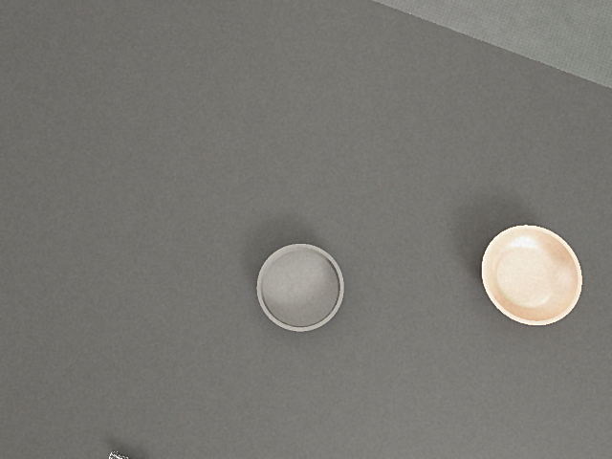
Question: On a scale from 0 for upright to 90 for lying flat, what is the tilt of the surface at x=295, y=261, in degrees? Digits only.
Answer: 90

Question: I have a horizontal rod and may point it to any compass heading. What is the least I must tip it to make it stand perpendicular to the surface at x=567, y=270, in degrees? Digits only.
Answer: 37

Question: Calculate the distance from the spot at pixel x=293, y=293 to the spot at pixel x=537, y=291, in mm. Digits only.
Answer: 199

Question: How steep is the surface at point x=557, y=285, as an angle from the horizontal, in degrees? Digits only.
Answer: 39

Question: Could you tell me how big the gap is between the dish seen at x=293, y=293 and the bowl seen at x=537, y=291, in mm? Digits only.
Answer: 108

